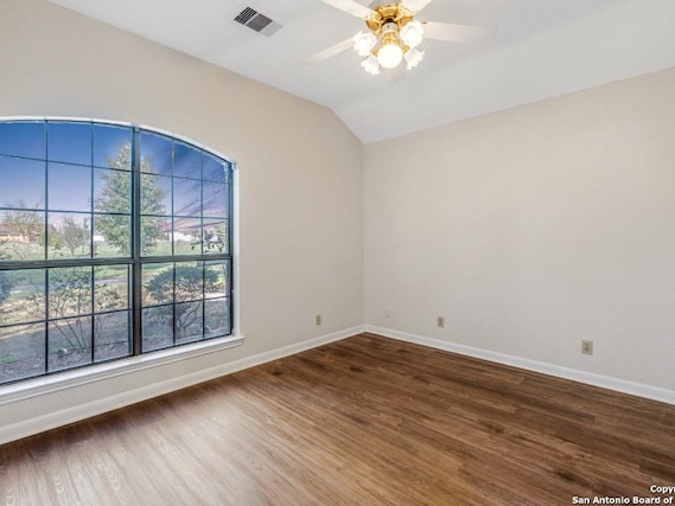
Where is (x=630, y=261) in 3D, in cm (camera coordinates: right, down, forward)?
(248, 7, 284)

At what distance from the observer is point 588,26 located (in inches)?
100.0

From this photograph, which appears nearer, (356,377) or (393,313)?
(356,377)

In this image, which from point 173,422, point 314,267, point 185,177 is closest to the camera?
point 173,422

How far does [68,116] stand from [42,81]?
25 centimetres

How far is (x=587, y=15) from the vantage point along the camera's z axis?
2.46m

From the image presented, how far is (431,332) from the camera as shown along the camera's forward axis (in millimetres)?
4184

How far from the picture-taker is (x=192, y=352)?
10.4 ft

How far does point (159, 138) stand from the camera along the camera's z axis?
3.07 metres

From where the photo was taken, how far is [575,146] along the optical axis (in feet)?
10.1

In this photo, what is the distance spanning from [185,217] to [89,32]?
5.01 ft

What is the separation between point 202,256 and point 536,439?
310 centimetres

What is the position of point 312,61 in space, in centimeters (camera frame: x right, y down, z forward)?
(-16, -128, 229)

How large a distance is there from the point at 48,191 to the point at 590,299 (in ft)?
14.9

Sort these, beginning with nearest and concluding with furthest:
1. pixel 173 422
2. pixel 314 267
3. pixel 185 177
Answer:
1. pixel 173 422
2. pixel 185 177
3. pixel 314 267

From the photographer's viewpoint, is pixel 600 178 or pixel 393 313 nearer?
pixel 600 178

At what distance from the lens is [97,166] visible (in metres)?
2.77

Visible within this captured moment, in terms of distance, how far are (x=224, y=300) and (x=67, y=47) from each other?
7.73 feet

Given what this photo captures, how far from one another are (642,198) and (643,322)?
3.40 ft

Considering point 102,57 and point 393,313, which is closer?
point 102,57

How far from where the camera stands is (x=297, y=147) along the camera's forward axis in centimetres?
398

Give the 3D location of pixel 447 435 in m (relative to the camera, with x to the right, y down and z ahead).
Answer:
(0.75, 1.24, 2.30)

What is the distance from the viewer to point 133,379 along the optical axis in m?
2.84
